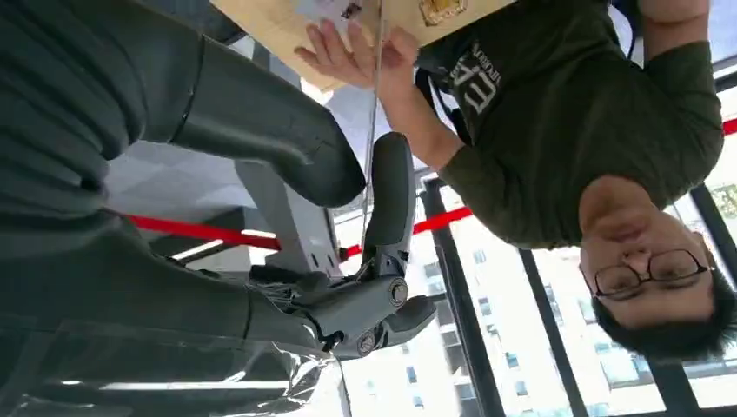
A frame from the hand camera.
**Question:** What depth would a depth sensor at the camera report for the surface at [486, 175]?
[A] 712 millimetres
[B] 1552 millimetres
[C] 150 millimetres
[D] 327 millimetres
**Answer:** A

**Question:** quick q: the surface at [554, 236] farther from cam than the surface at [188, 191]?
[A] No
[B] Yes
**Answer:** A

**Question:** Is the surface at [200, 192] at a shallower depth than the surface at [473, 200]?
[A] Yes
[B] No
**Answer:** B

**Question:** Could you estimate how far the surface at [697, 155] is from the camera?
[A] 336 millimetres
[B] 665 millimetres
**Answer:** B

